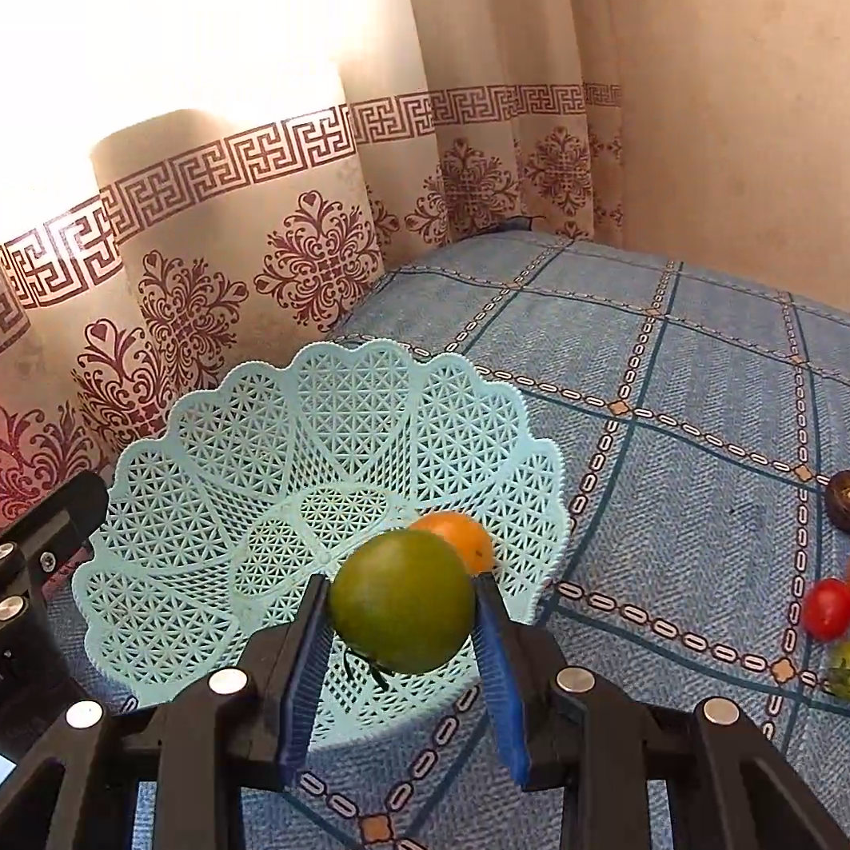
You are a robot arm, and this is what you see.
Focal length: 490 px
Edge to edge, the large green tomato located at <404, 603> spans 3 centimetres.
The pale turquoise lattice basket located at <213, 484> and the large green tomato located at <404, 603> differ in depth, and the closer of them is the large green tomato.
